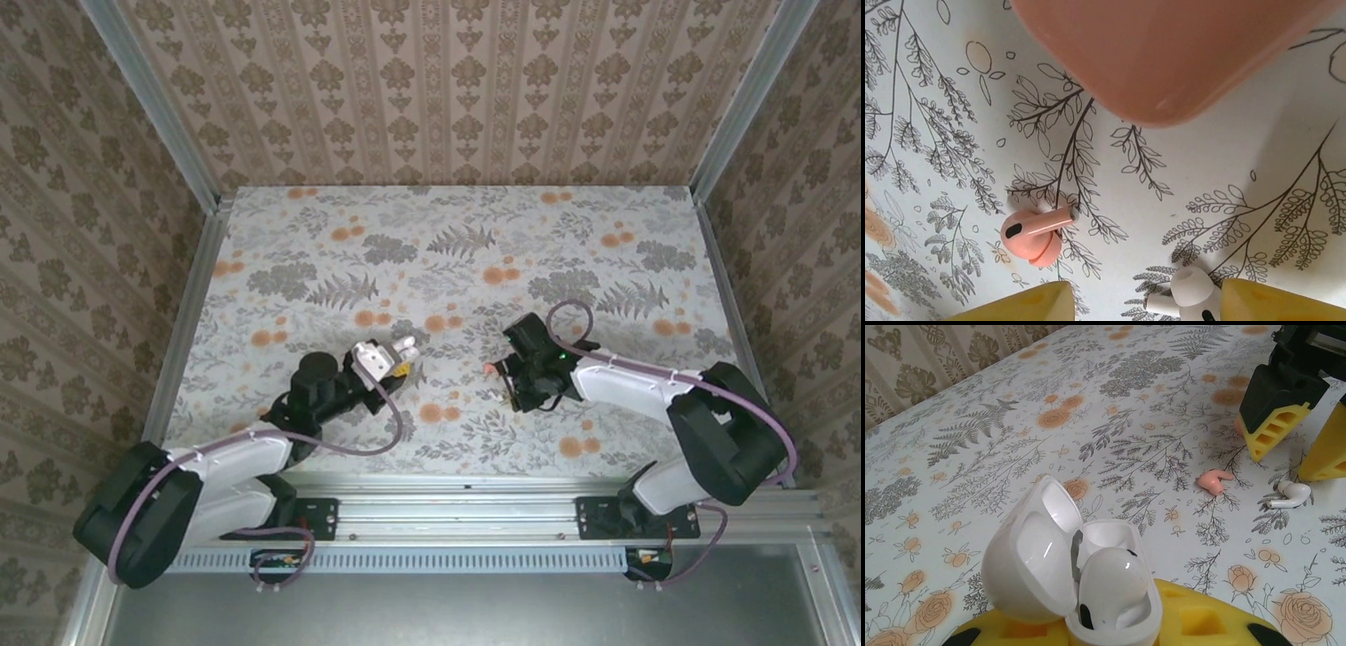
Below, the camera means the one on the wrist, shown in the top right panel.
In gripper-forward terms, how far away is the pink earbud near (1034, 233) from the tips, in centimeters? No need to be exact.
~2 centimeters
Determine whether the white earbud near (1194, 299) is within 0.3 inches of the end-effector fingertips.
No
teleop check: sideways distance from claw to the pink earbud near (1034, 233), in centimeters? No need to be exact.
4 centimeters left
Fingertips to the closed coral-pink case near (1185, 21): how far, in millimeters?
~69 millimeters
